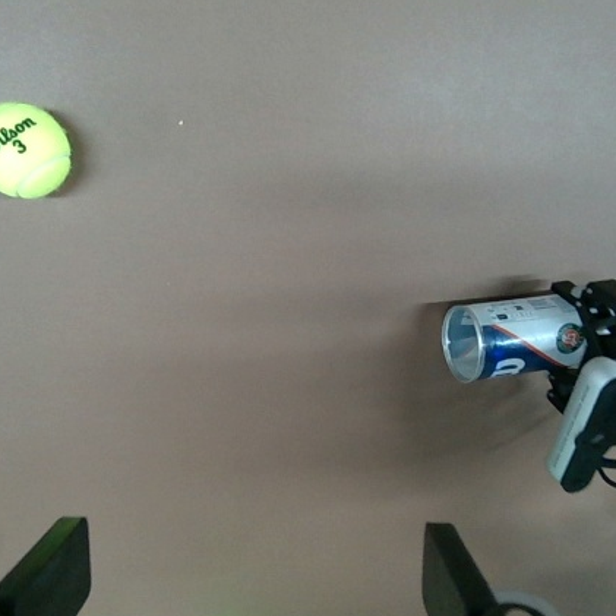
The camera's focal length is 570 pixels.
What's the straight distance from the can seen at (508,337) over to the tennis ball seen at (19,147)? A rough figure will do. Answer in a sentence. As the crow flies, the can seen at (508,337) to the tennis ball seen at (19,147) is 0.43 m.
Please estimate the real-world length of the can, taking its longest visible dimension. A rough figure will do. Tell me briefly. The longest measurement of the can is around 0.13 m.
How wide does the can measure? A rough figure will do. Tell me briefly. The width of the can is 0.07 m.
Which one is more in the foreground, the tennis ball seen at (19,147) or the can? Answer in a sentence. Out of the tennis ball seen at (19,147) and the can, closest to the camera is the tennis ball.
